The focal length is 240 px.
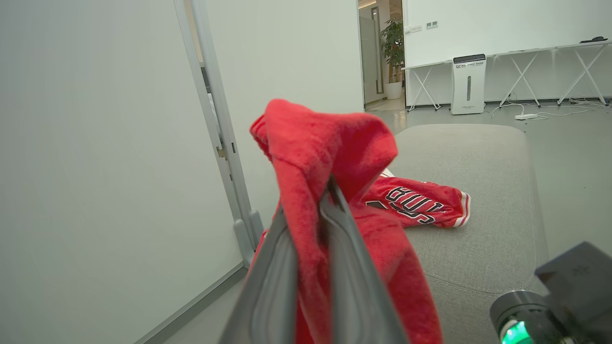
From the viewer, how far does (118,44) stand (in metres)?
0.502

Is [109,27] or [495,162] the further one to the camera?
[495,162]

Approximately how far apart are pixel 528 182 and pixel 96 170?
3.177 feet

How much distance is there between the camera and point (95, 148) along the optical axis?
48.8cm

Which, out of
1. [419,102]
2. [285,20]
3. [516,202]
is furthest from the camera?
[419,102]

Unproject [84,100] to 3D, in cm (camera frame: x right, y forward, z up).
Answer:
(-46.1, 46.8, 13.4)

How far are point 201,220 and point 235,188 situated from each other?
0.472 feet

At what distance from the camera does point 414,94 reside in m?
3.347

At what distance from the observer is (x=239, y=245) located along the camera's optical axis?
795mm

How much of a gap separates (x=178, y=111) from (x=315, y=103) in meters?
0.584

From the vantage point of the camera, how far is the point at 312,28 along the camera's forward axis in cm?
97.8

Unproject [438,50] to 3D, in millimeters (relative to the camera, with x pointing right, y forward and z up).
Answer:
(1674, 2907, 1440)

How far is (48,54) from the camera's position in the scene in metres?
0.415

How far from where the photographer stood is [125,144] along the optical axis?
1.745 feet

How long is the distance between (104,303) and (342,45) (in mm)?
1290

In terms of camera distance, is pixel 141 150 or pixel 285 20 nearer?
pixel 141 150

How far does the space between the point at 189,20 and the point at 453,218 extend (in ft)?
2.517

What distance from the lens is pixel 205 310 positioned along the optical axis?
28.62 inches

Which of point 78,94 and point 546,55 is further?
point 546,55

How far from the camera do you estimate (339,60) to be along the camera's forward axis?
1149 mm

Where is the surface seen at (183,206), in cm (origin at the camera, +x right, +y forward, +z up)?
(-33.9, 64.6, -11.7)

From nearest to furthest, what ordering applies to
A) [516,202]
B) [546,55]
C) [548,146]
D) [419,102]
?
[516,202], [548,146], [546,55], [419,102]

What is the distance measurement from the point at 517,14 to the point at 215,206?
10.948ft
